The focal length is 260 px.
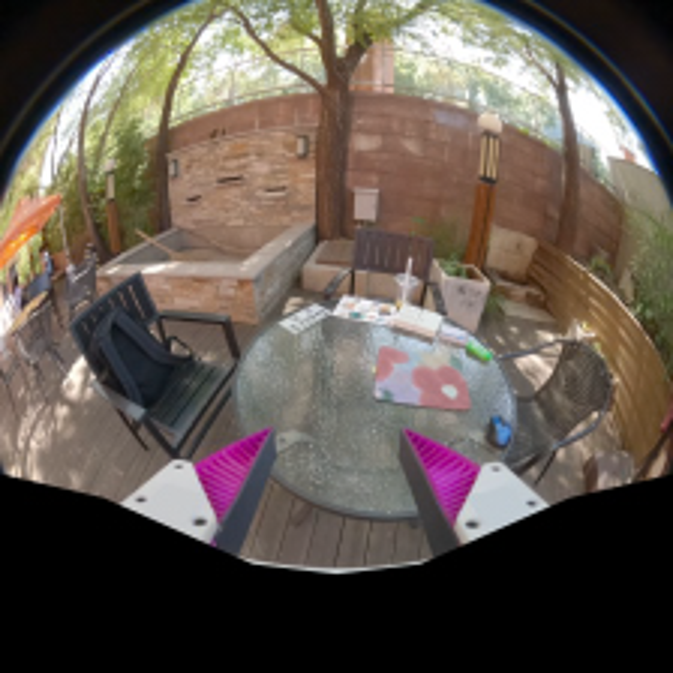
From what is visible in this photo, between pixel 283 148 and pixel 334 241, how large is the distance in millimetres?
1489

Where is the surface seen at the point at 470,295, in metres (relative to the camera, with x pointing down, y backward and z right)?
(-0.321, -1.917, 1.076)

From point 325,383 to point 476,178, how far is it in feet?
11.885

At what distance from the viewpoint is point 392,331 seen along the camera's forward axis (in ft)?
2.749

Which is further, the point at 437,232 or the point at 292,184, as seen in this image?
the point at 437,232

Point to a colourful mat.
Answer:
(428, 380)

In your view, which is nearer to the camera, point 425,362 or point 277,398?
point 277,398

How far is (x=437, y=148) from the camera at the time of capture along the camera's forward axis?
8.564 feet

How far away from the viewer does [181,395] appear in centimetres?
95.8

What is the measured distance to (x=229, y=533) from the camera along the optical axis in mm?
67

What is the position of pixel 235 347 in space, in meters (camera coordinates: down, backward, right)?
(0.050, -1.112, -0.449)

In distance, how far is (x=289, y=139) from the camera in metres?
2.652

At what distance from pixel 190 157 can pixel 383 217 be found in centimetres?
312.7

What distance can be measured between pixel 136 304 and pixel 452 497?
4.427 ft

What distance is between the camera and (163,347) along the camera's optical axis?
1.014 metres

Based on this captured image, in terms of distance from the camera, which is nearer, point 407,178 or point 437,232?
point 407,178

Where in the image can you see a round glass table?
[331,407]

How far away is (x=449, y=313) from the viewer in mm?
2037

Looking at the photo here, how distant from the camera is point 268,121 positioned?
256.0 cm
